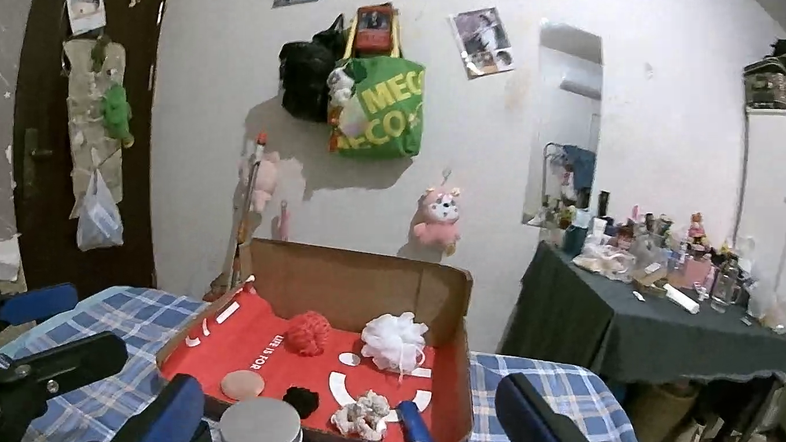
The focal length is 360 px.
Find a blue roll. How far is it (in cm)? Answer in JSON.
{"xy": [416, 430], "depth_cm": 36.5}
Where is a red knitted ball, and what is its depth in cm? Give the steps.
Location: (306, 336)
Endpoints: (288, 326), (327, 339)
Size in pixels = √((327 − 288)² + (339 − 326)²) = 41 px
Physical size ≈ 6.1 cm
Depth = focal length × physical size / size in pixels = 360 × 6.1 / 41 = 53.6 cm
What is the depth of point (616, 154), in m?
1.10
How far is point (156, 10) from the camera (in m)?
1.21
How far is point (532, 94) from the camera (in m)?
1.12
